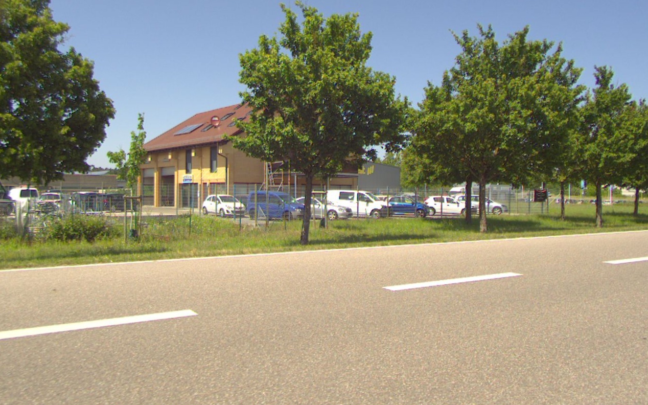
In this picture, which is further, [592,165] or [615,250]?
[592,165]

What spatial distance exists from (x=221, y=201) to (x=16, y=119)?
22487 mm

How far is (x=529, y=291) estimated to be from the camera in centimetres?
745

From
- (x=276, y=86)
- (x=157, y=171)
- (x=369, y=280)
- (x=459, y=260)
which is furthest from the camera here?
(x=157, y=171)

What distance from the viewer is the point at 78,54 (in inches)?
498

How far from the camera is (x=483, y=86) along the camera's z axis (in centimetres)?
2153

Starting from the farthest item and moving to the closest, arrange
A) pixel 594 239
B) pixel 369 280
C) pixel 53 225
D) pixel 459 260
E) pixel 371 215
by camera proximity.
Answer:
1. pixel 371 215
2. pixel 53 225
3. pixel 594 239
4. pixel 459 260
5. pixel 369 280

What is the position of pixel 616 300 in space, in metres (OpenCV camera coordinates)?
(3.78, 1.22, 7.16)

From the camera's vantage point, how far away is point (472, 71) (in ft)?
77.7

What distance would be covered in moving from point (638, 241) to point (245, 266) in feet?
37.9

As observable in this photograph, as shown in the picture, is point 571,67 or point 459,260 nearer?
point 459,260

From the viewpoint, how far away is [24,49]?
1103 centimetres

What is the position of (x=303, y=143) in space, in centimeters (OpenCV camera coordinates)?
(-70, -184, 1655)

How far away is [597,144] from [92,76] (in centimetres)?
2749

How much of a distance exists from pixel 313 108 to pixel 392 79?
2.93 meters

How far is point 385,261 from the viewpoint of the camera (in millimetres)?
9690

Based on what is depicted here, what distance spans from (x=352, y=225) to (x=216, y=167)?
22970 mm

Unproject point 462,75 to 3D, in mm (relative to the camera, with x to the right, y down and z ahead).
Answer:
(6426, -5750, 24494)

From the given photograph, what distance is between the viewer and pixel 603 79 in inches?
1158

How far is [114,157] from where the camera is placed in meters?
18.7

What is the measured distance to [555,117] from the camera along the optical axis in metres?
22.1

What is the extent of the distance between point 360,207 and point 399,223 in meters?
10.1

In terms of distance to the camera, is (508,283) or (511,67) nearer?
(508,283)
